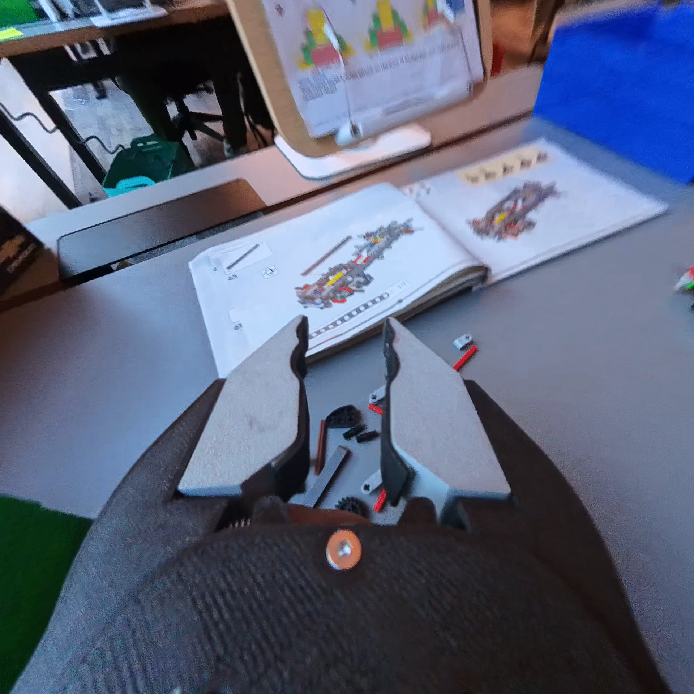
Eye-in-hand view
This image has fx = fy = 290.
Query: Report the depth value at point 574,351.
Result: 250 millimeters.
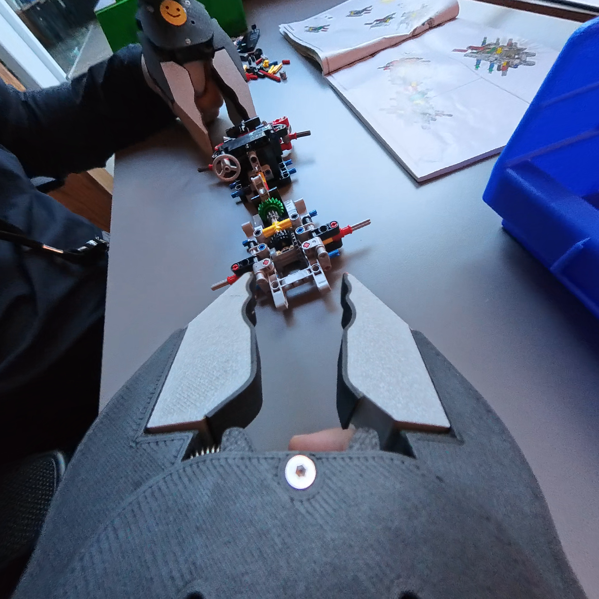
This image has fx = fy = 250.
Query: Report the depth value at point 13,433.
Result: 235 millimeters.
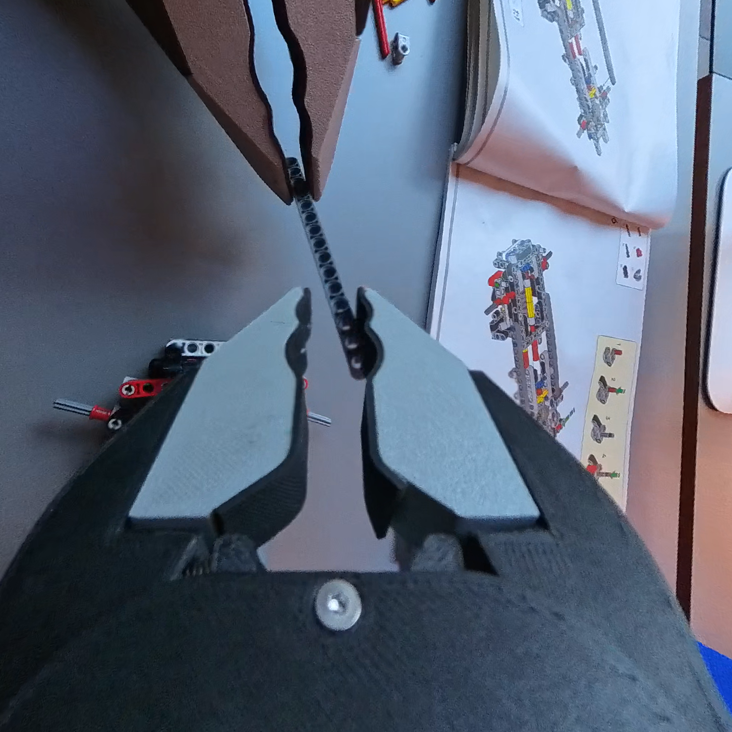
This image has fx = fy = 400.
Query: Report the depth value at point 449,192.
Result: 257 millimeters.
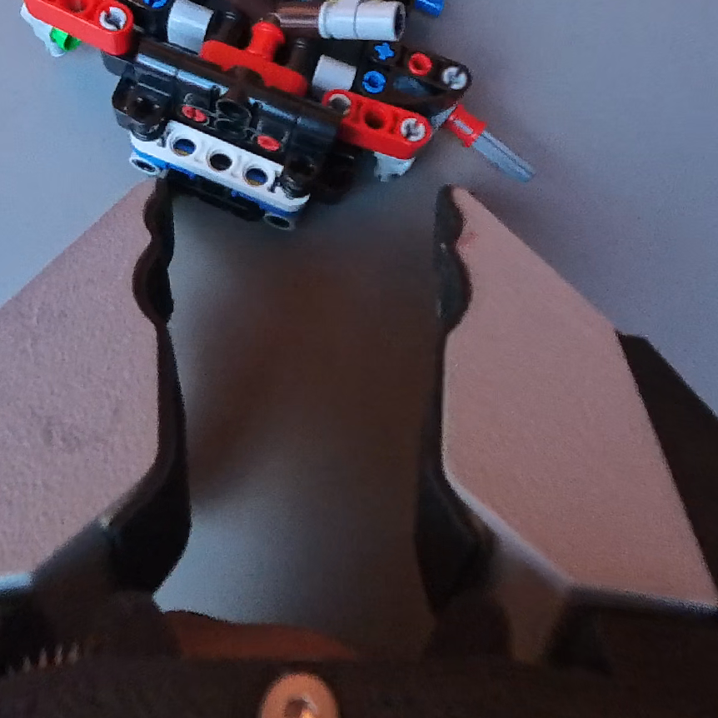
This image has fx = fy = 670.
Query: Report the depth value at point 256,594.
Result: 144 millimeters.
